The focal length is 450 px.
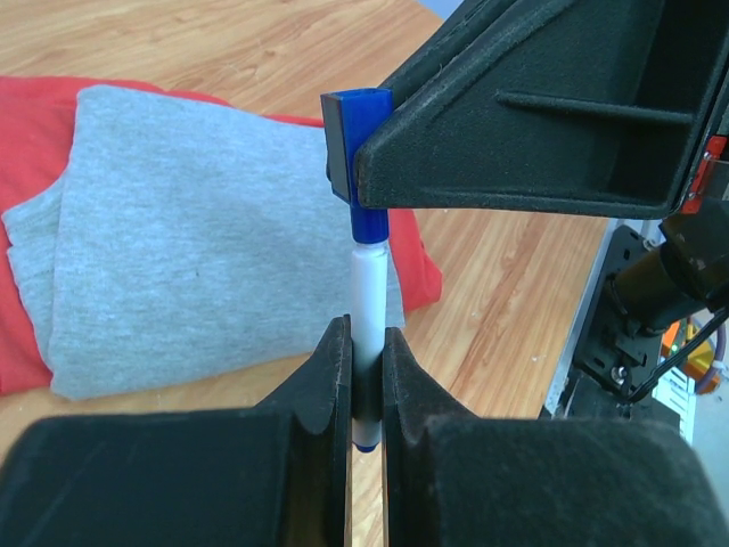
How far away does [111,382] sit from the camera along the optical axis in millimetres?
221

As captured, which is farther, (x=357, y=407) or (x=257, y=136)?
(x=257, y=136)

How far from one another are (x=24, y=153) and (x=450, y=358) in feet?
0.979

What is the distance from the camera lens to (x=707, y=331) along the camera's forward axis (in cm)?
33.0

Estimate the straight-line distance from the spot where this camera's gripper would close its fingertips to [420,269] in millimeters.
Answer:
170

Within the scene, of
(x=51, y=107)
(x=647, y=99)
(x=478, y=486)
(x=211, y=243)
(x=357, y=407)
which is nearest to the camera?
(x=478, y=486)

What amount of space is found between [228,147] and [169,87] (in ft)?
0.376

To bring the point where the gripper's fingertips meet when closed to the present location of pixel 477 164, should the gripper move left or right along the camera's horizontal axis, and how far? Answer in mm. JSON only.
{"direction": "right", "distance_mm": 24}

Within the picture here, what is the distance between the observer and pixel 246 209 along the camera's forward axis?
10.85 inches

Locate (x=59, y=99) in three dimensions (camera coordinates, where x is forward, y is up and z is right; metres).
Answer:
(0.290, 0.117, -0.206)

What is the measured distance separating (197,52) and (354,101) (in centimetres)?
37.1

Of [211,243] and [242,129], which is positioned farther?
[242,129]

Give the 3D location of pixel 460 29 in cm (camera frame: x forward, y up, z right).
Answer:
(10.3, 5.8, 2.1)

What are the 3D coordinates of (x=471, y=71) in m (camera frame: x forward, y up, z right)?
(0.088, 0.041, 0.020)

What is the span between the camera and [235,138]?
0.300 m

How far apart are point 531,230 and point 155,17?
392 millimetres

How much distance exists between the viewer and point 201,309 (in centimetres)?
24.1

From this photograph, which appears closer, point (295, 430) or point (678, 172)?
point (295, 430)

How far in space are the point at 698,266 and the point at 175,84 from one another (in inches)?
16.59

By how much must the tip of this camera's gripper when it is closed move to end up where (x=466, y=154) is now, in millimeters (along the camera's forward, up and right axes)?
(-53, 45, 21)

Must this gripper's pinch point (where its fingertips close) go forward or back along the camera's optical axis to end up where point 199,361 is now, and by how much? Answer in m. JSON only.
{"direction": "forward", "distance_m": 0.089}

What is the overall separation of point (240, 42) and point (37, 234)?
0.897 ft

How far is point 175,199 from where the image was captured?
26.1cm

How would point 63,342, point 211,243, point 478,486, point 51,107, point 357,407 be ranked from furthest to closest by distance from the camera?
point 51,107
point 211,243
point 63,342
point 357,407
point 478,486

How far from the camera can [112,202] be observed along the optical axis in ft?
0.817

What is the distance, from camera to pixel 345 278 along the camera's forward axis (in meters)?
0.287

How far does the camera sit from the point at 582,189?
0.372 ft
